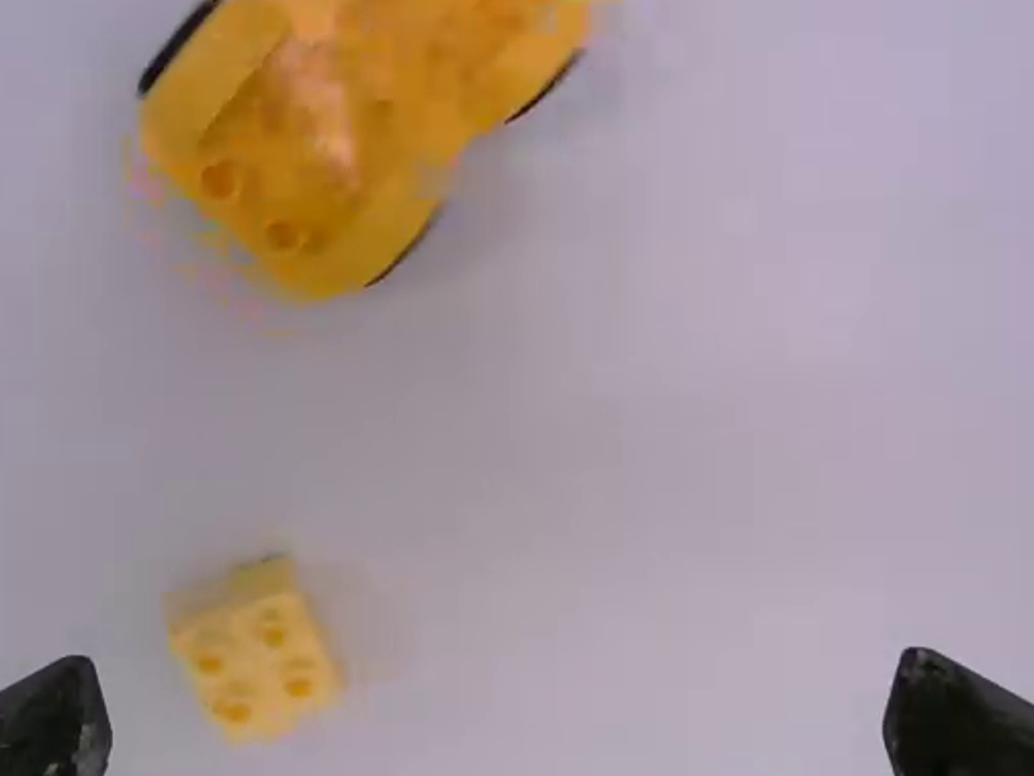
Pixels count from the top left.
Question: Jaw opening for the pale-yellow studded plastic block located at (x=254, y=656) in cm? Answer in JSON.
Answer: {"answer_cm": 3.4}

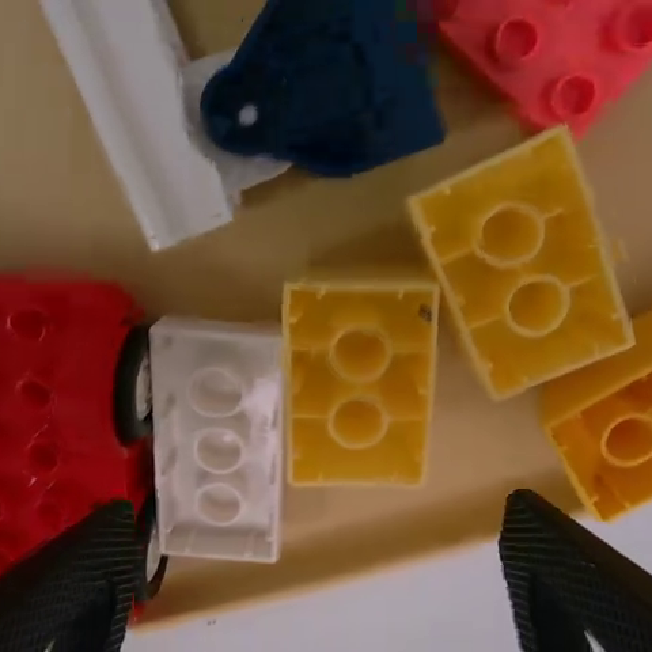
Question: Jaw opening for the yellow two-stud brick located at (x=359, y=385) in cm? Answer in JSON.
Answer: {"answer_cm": 3.2}

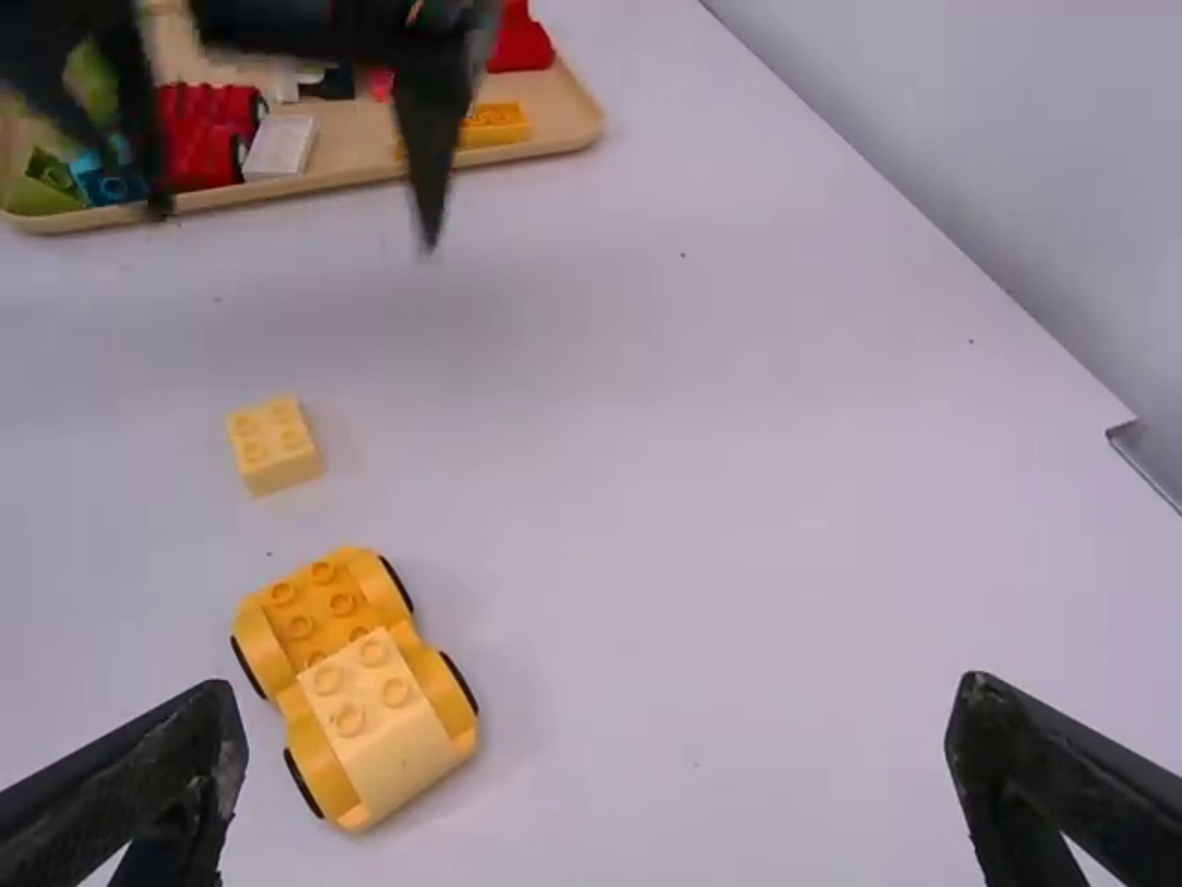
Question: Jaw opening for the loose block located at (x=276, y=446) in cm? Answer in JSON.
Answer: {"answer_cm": 3.3}

